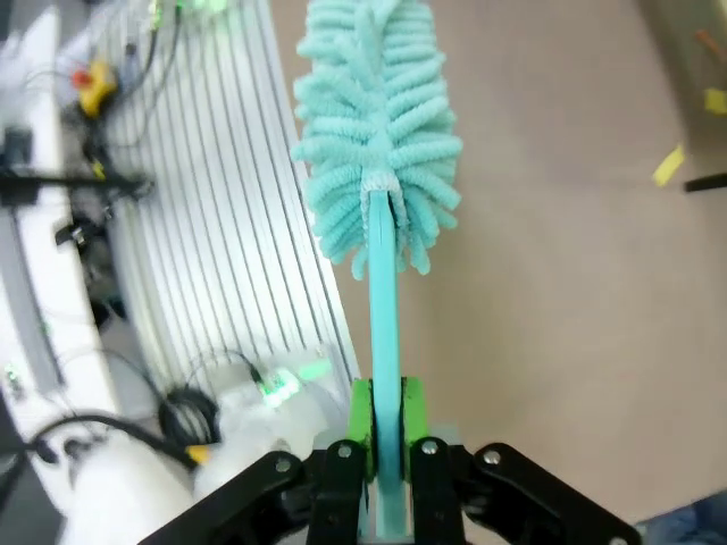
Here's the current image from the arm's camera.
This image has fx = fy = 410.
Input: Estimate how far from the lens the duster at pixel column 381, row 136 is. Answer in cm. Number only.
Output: 13.6
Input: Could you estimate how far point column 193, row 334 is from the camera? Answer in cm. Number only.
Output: 74.5
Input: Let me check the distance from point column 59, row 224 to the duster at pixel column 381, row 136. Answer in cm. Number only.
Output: 79.6
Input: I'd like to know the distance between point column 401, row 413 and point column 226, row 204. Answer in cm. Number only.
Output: 60.7
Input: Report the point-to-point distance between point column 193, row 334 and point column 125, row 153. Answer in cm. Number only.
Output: 38.6
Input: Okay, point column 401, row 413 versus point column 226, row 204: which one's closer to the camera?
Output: point column 401, row 413
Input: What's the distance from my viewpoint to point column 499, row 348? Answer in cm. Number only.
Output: 40.0
